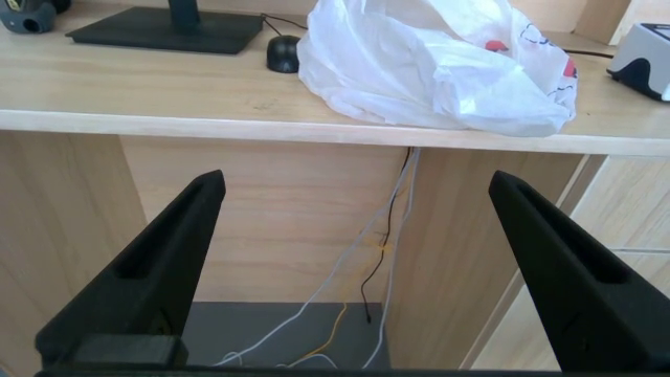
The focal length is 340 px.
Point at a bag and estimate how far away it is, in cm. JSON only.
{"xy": [424, 63], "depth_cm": 22.8}
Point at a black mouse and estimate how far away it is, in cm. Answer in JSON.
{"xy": [283, 46], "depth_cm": 41.8}
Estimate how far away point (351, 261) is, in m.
1.068
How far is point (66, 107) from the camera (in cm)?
30.8
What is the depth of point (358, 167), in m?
0.873
